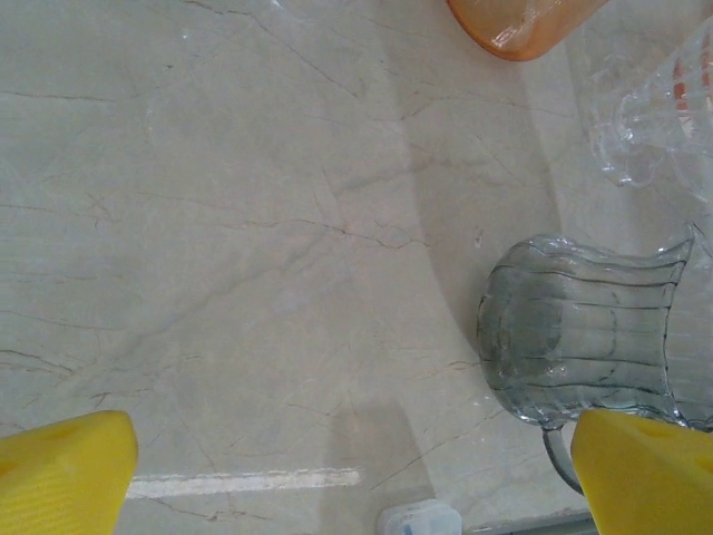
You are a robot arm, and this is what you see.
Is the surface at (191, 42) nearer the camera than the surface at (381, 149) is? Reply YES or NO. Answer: YES.
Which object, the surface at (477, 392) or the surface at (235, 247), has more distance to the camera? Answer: The surface at (477, 392) is farther.
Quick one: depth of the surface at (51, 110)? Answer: The camera is 6.0 inches from the surface at (51, 110).
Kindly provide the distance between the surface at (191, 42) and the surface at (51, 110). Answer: ~2.3 inches
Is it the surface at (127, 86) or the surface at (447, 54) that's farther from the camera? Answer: The surface at (447, 54) is more distant.
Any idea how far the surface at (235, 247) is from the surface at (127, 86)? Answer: Looks like 2.9 inches.
